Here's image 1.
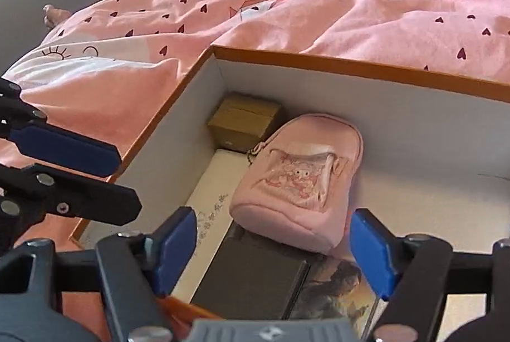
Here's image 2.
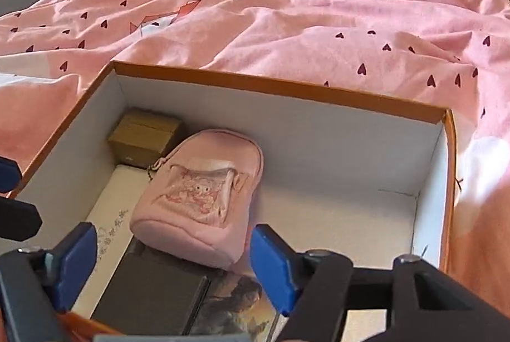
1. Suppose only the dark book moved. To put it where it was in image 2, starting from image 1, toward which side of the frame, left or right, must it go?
left
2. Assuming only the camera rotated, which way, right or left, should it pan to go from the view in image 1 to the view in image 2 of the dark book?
right
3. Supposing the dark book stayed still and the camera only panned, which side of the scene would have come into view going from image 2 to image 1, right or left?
left
